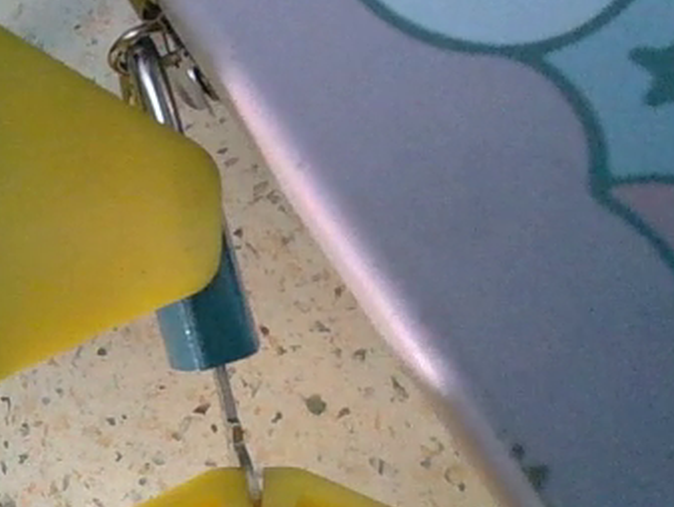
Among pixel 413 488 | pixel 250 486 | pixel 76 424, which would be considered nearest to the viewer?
pixel 250 486

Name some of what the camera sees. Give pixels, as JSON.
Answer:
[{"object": "key", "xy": [232, 416]}]

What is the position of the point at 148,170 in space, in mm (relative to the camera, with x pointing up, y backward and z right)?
(8, -75, -19)

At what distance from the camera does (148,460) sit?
151mm

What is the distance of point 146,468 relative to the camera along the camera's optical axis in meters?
0.151

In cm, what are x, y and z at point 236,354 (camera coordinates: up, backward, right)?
(-1.2, -9.0, -1.2)

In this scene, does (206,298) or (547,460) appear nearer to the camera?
(547,460)

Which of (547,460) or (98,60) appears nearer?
(547,460)

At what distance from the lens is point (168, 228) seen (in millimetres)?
78

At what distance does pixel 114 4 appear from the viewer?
0.586 feet

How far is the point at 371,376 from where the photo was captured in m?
0.142

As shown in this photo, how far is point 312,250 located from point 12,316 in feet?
0.298

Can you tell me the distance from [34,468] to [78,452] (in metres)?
0.011

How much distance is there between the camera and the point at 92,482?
0.154 meters

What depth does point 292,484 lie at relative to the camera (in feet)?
0.282

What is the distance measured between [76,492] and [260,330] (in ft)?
0.165

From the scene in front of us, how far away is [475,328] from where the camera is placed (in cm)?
5.4

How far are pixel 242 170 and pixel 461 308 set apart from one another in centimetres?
11.0
